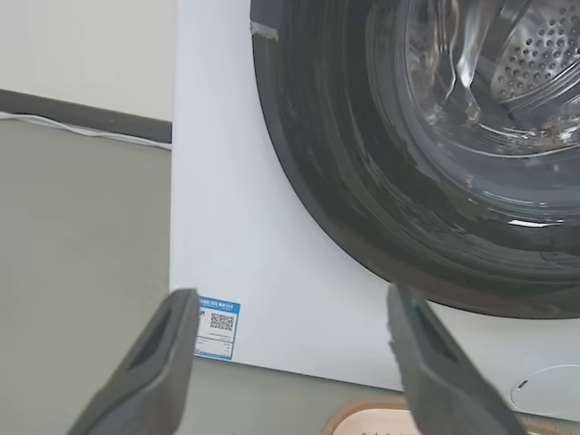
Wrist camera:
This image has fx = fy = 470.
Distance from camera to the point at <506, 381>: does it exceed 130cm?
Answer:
no
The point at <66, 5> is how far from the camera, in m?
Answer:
About 1.046m.
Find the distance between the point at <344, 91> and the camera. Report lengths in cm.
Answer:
About 37.5cm from the camera.
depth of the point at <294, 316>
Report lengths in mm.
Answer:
Its depth is about 560mm.
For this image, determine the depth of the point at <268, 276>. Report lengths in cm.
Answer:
The depth is 52.9cm.
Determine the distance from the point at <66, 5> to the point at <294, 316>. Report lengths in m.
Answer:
The distance is about 0.888m.
